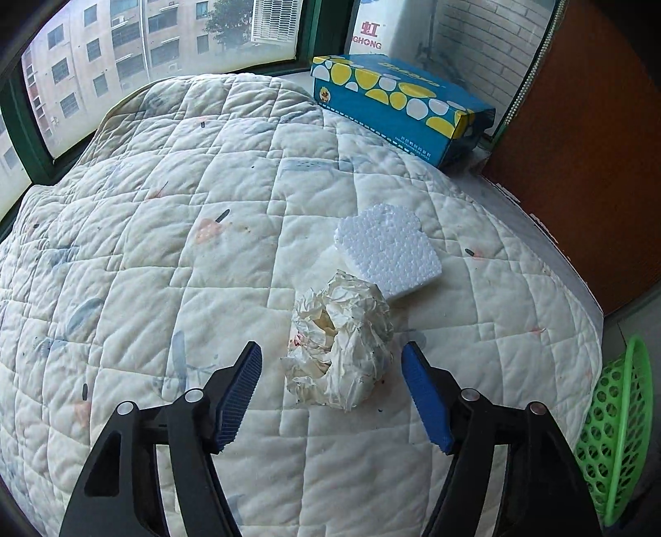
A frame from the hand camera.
pixel column 314, row 63 distance from viewpoint: 10 in
camera-to-pixel column 127, row 238 distance: 7 in
pixel column 200, row 229 camera range: 7 in
pixel column 350, row 343 camera distance: 4 in
pixel column 309, row 192 camera depth: 8 in
pixel column 218, row 221 z-depth: 7 in
